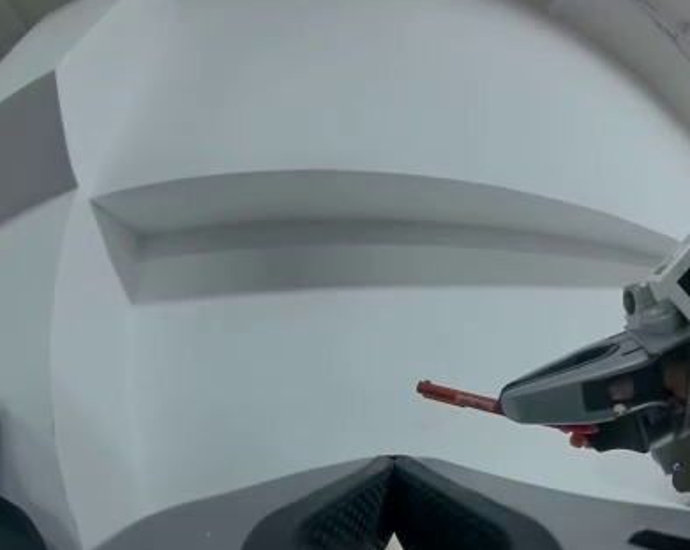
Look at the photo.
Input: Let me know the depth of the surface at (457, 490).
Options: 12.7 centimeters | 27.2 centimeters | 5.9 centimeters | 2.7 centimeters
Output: 5.9 centimeters
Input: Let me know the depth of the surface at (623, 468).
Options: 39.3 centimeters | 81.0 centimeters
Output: 39.3 centimeters
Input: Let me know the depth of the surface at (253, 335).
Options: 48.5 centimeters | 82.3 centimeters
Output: 48.5 centimeters
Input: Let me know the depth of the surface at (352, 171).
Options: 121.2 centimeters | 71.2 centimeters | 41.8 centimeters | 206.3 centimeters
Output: 41.8 centimeters
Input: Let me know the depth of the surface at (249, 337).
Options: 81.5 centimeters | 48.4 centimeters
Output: 48.4 centimeters
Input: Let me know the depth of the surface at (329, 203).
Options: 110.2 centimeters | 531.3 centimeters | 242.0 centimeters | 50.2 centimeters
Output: 50.2 centimeters
